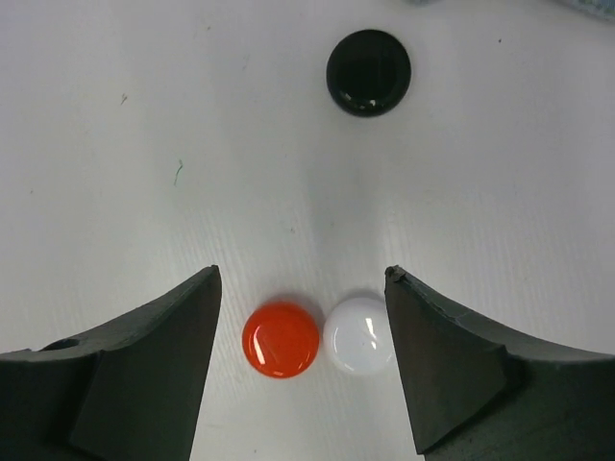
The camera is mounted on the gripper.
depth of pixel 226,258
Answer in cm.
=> 24.9 cm.
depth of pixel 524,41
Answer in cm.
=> 22.3 cm.
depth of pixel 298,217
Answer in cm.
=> 24.3 cm.
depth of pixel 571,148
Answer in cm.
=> 22.8 cm.
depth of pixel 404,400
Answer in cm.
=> 25.2 cm.
